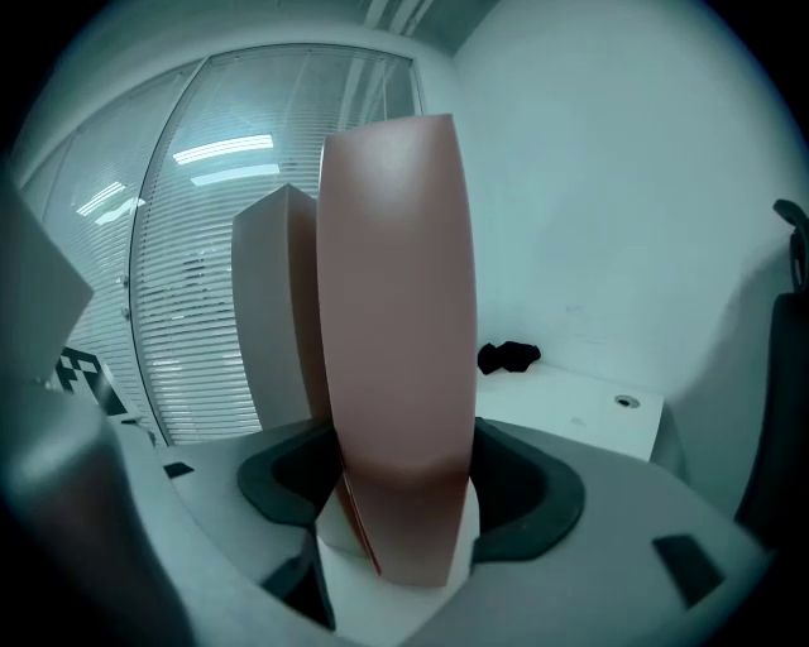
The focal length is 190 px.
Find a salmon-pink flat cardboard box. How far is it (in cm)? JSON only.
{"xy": [397, 317], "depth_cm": 5.9}
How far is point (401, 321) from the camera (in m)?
0.059
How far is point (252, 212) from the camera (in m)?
0.084
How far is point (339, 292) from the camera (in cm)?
6.1
